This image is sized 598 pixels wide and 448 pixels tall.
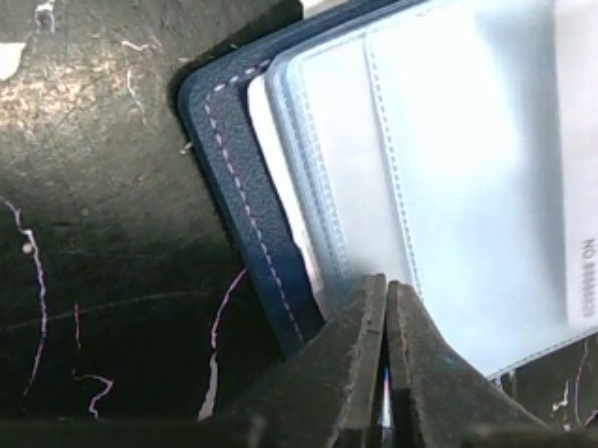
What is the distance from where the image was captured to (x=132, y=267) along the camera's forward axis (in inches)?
4.81

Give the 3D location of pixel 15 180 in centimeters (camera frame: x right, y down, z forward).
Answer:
(-3.8, -0.6, 10.6)

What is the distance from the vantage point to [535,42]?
130 millimetres

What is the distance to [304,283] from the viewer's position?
0.140 meters

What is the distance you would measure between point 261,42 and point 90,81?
2.8 cm

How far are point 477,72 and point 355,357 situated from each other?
0.205 feet

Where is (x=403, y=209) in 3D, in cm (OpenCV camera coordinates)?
(2.1, -0.3, 14.2)

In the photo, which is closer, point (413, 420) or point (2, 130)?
point (413, 420)

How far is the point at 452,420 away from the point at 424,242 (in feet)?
0.239

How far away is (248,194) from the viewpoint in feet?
0.417

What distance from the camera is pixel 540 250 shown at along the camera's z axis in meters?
0.154

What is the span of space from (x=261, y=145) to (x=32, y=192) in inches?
1.41

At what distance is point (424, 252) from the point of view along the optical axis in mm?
148

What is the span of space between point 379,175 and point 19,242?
0.061 m

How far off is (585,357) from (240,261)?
17.0 cm

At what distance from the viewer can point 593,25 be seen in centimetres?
12.5

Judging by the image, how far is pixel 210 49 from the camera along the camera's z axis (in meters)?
0.120

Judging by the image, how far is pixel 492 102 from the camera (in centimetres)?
13.6

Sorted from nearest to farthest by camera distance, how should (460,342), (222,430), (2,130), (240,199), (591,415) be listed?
(222,430) < (2,130) < (240,199) < (460,342) < (591,415)

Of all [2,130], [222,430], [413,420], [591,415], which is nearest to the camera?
[222,430]

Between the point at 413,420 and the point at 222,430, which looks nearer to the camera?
the point at 222,430

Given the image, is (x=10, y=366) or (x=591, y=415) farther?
(x=591, y=415)

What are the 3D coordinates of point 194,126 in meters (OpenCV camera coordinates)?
(-0.016, -0.015, 0.118)
